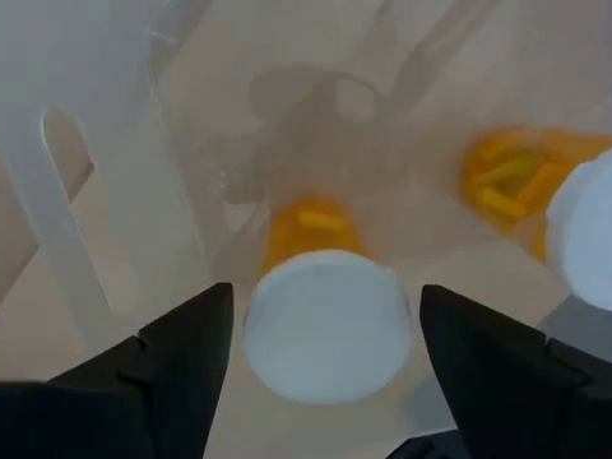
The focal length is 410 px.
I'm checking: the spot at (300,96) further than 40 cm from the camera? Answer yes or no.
no
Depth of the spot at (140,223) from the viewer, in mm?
172 mm
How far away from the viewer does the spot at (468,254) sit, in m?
0.191 m
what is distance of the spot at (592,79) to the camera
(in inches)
6.8 in
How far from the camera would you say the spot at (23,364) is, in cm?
20.0 cm
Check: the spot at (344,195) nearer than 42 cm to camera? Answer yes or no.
yes
